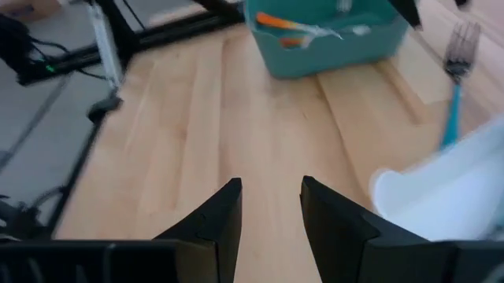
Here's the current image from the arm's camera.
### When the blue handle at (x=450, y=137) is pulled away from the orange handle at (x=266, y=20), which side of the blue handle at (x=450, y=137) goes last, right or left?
left

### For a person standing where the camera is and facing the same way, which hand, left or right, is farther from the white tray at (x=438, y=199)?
left

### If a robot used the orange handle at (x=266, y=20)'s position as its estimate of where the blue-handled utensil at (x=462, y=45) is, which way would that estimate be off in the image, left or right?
left

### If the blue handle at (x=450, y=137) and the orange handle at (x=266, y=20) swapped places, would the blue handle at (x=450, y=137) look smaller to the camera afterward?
yes

